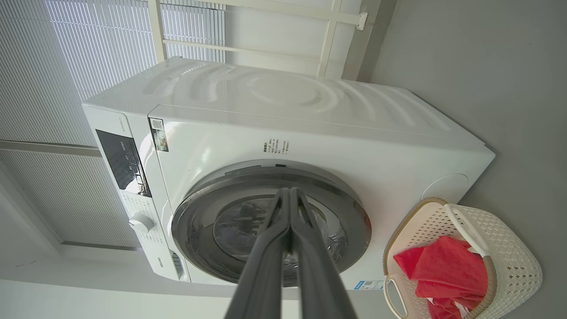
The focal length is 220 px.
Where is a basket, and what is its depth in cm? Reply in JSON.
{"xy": [437, 218], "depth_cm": 47.3}
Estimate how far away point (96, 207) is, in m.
1.617
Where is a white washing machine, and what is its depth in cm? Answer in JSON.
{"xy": [217, 133], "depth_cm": 38.4}
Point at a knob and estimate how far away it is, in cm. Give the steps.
Pixel: (140, 223)
Opposite edges: (133, 215), (148, 231)
Apparent span = sqrt((148 - 133)^2 + (231 - 215)^2) = 22 px
Actual span ≈ 5.3 cm
Depth = focal length * actual span / apparent span = 220 * 5.3 / 22 = 53.0 cm
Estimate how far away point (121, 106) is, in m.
0.388
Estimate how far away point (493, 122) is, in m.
0.436
